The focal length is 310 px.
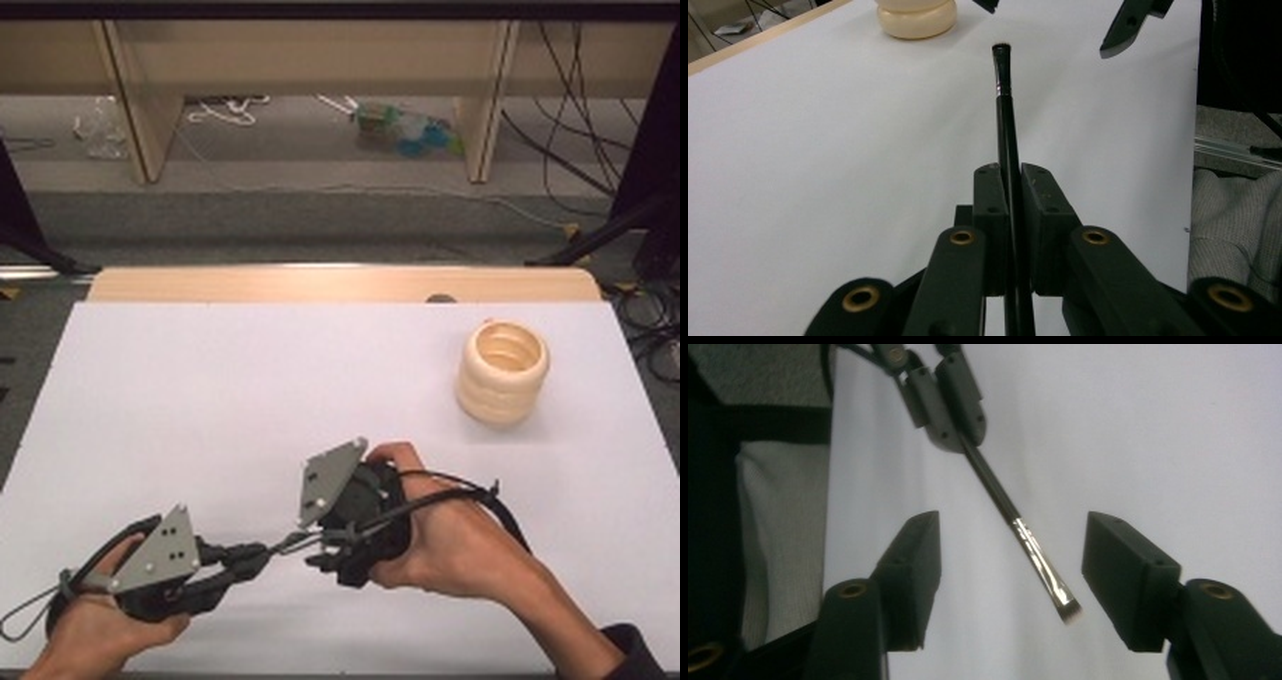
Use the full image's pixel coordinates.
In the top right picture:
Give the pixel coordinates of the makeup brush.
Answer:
(1006, 126)

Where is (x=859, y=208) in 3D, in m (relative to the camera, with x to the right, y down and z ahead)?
(-0.084, 0.027, 0.204)

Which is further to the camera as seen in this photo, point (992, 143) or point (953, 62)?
point (953, 62)

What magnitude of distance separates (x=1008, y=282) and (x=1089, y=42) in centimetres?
35.1

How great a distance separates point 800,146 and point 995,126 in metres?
0.161

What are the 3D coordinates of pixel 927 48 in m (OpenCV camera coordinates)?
(-0.069, -0.142, 0.360)

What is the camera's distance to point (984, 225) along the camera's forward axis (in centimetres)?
7.4

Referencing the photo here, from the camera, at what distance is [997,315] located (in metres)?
0.149

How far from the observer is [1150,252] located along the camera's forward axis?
177 mm

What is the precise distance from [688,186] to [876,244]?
158 mm

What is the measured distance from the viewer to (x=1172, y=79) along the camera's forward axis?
0.302 m

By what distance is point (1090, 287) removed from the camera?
0.057 m

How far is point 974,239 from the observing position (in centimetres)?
6.8

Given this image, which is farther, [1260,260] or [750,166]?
[1260,260]

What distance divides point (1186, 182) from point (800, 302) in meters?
0.253

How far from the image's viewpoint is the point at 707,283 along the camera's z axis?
170 millimetres

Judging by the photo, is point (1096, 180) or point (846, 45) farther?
point (846, 45)

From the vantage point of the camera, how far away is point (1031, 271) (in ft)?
0.263
